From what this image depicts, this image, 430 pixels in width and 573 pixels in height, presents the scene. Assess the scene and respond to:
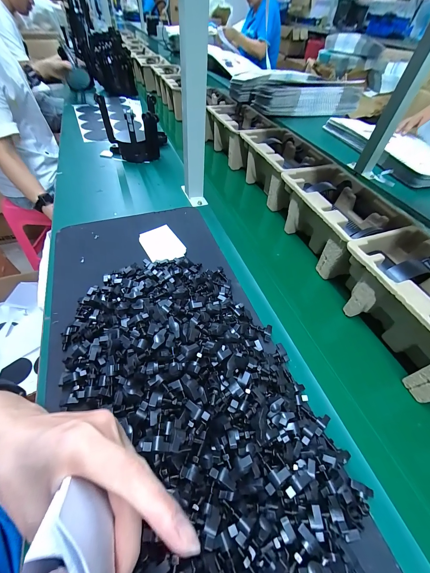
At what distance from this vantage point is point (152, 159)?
0.678 metres

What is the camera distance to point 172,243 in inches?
17.90

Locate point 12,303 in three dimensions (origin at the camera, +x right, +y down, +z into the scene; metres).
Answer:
(-0.762, 0.064, 0.862)

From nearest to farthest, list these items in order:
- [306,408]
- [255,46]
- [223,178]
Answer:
[306,408] → [223,178] → [255,46]

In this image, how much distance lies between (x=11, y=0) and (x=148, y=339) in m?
2.363

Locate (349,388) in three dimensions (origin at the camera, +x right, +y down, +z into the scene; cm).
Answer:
(22.9, 17.4, 40.5)

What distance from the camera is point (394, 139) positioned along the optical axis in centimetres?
83.6

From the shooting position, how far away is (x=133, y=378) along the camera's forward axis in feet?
0.859

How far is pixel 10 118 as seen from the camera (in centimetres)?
64.8

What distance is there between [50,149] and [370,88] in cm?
216.1

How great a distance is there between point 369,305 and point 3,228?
166.3 cm

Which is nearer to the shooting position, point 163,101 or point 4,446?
point 4,446

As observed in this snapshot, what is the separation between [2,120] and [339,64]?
212.0cm

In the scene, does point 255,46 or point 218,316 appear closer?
point 218,316

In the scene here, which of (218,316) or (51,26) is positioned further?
(51,26)

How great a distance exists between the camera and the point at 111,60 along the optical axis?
1069 mm

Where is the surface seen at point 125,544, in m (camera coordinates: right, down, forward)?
(-0.050, 0.145, 0.132)

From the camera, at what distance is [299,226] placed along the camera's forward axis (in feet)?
1.705

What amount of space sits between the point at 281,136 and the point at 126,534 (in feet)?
2.534

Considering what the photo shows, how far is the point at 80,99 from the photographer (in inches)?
45.55

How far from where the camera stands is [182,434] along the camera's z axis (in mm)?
218

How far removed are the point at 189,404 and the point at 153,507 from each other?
121mm

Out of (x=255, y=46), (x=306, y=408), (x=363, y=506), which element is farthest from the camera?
(x=255, y=46)
